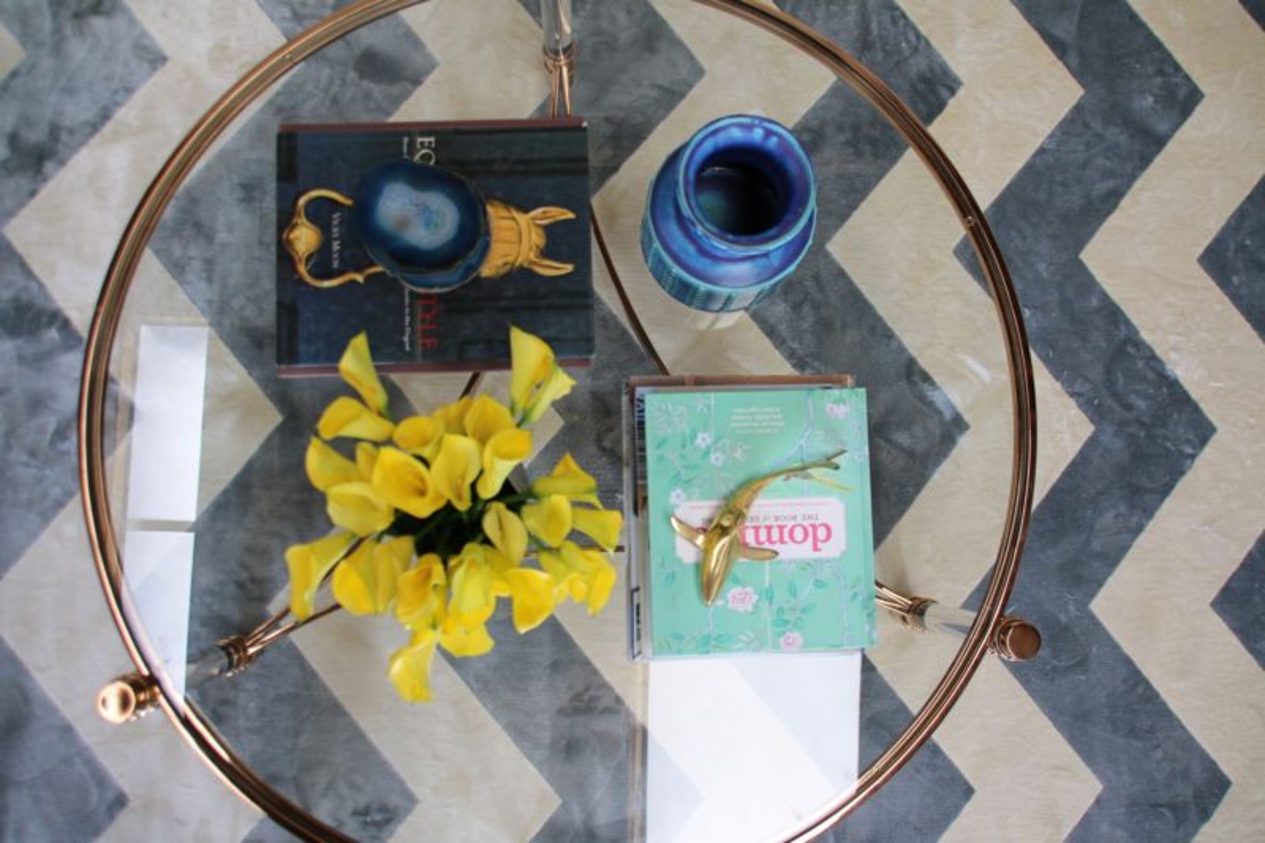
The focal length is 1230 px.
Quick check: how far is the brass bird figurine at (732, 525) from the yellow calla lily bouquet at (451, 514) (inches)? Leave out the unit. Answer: 11.0
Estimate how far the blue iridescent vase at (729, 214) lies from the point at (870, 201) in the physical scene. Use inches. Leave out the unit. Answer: 10.4
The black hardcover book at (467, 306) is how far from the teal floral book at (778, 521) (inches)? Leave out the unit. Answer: 13.6
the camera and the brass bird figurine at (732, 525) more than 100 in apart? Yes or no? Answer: No
